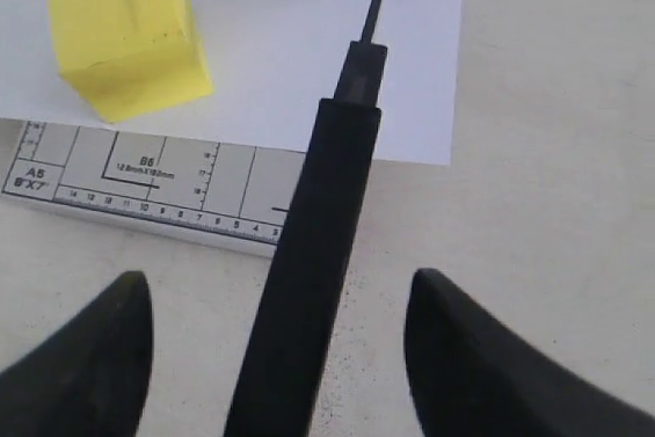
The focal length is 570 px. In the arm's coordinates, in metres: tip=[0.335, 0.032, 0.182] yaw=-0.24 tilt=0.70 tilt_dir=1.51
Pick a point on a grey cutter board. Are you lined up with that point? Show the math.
Grey cutter board: pixel (88, 165)
Spot straight below the gripper: (325, 338)
Offset right in the picture ≈ -0.124 m
Offset up in the picture ≈ 0.085 m
Picture right, in the arm's axes = (cos(yaw), sin(yaw)) = (cos(-0.24), sin(-0.24)) = (0.971, -0.238)
Picture up, in the arm's axes = (-sin(yaw), cos(yaw)) = (0.238, 0.971)
Move = offset right × picture right + offset up × picture up = -0.124 × (0.971, -0.238) + 0.085 × (0.238, 0.971) = (-0.100, 0.112) m
Target = tip + move = (0.335, 0.032) + (-0.100, 0.112) = (0.235, 0.144) m
Length of the move = √((-0.100)² + 0.112²) = 0.150 m
Lined up (within 0.02 m)? 0.150 ≥ 0.02, so no
